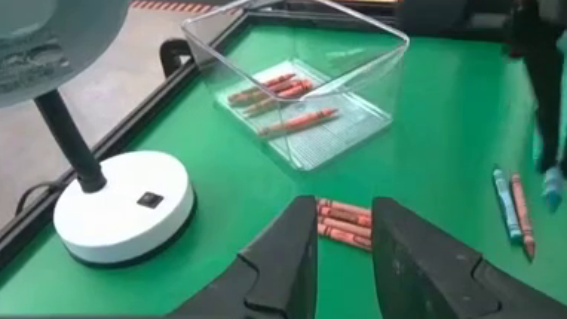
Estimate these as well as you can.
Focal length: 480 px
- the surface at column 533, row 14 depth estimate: 223 millimeters.
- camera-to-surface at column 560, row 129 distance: 247 millimeters.
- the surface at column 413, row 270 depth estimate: 75 millimeters.
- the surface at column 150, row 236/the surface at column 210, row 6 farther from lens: The surface at column 210, row 6.
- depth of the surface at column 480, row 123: 500 millimeters.
